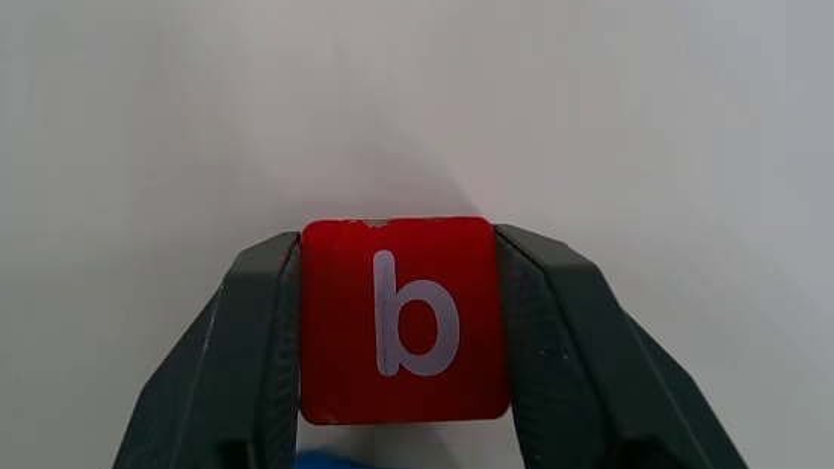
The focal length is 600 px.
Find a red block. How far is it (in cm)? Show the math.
Position in the image: (399, 295)
Edges: (400, 219), (405, 420)
Size in the image = sqrt((405 - 400)**2 + (420 - 219)**2) = 201 px
Real size ~ 3.0 cm
Distance = focal length * real size / size in the image = 600 * 3.0 / 201 = 9.0 cm
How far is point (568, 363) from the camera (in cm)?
6.5
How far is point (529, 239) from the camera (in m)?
0.088
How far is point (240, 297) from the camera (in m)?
0.071
